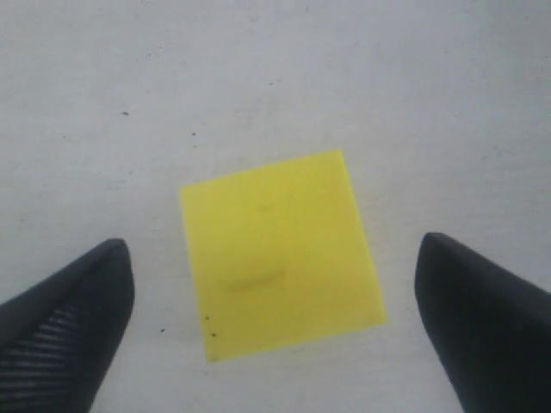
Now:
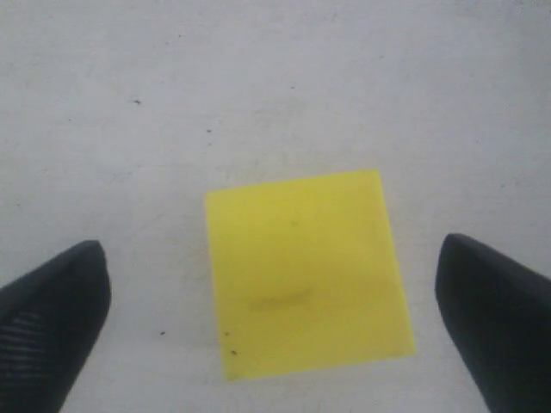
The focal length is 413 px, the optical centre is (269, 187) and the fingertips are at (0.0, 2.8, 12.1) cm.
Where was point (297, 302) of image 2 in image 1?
[270, 283]
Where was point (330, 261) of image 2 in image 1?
[299, 241]
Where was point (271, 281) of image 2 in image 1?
[245, 264]
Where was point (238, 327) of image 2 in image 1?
[217, 310]
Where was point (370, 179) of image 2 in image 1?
[333, 158]
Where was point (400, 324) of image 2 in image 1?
[370, 295]
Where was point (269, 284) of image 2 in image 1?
[243, 268]
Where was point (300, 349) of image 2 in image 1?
[276, 327]
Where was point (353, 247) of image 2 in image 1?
[320, 226]
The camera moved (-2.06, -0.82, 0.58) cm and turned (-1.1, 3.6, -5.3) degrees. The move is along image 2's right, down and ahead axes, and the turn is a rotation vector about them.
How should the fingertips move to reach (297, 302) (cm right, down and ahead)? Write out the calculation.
Match in image 1: (270, 283)
Lens distortion: small
Corrected for the turn = (270, 283) rotated by (1.1, -3.6, 5.3) degrees = (236, 273)
Shift in x = 236 - 297 = -61 px
Pixels from centre = 236 - 269 = -33 px
Depth = (focal length * move right - pixels from centre * move ahead) / shift = (413 * (-2.06) - (-33) * 0.58) / (-61) = (-850.78 - (-19.14)) / (-61) = -831.64 / (-61) = 13.6 cm
Right of the camera = (x - centre x) * depth / focal length = (297 - 269) * 13.6 / 413 = 0.9 cm
Down from the camera = (y - centre y) * depth / focal length = (302 - 187) * 13.6 / 413 = 3.8 cm
From the fingertips = (right, down, depth) - fingertips = (0.9, 3.8, 13.6) - (0.0, 2.8, 12.1) = (0.9, 1.0, 1.5) cm
Between the fingers? maybe
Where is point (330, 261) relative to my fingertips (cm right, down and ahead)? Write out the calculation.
Match in image 1: (299, 241)
Lens distortion: small
Corrected for the turn = (299, 241) rotated by (1.1, -3.6, 5.3) degrees = (268, 234)
Shift in x = 268 - 330 = -62 px
Pixels from centre = 268 - 269 = -1 px
Depth = (focal length * move right - pixels from centre * move ahead) / shift = (413 * (-2.06) - (-1) * 0.58) / (-62) = (-850.78 - (-0.58)) / (-62) = -850.2 / (-62) = 13.7 cm
Right of the camera = (x - centre x) * depth / focal length = (330 - 269) * 13.7 / 413 = 2.0 cm
Down from the camera = (y - centre y) * depth / focal length = (261 - 187) * 13.7 / 413 = 2.5 cm
From the fingertips = (right, down, depth) - fingertips = (2.0, 2.5, 13.7) - (0.0, 2.8, 12.1) = (2.0, -0.3, 1.6) cm
Between the fingers? no
